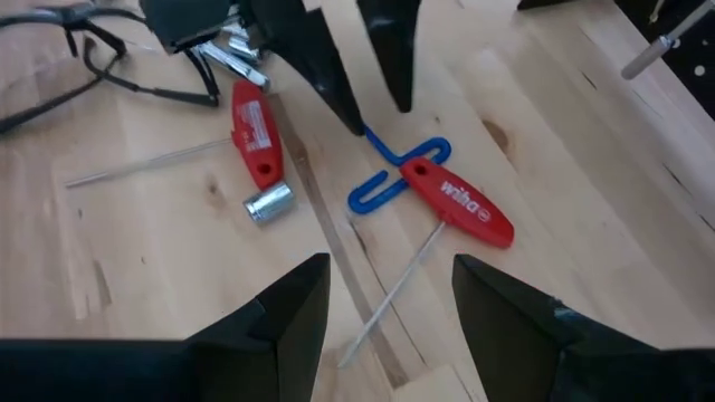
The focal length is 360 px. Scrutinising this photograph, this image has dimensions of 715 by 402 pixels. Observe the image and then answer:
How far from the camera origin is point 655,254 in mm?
219

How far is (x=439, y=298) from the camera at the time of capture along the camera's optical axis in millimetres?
198

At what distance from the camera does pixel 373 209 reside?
0.709 ft

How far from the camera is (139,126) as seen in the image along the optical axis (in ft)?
0.745

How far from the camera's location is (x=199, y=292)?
0.190m

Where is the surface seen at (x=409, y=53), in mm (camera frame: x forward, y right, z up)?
(203, 29, 85)

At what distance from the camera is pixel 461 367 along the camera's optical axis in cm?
18.5

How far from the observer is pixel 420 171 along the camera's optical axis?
217mm

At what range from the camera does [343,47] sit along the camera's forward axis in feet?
0.874

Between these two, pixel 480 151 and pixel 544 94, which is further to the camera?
pixel 544 94

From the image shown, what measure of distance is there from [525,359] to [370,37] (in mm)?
196

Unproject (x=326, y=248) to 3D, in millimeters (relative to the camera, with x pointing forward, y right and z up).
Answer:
(205, -18, -26)

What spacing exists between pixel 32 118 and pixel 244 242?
0.160m

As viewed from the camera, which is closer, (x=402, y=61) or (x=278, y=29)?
(x=278, y=29)

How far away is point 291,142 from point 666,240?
0.800 ft

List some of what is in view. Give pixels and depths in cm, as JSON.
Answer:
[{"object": "short silver socket", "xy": [268, 203], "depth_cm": 19.9}]

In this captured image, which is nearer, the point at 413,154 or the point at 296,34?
the point at 296,34

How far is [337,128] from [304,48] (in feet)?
0.231
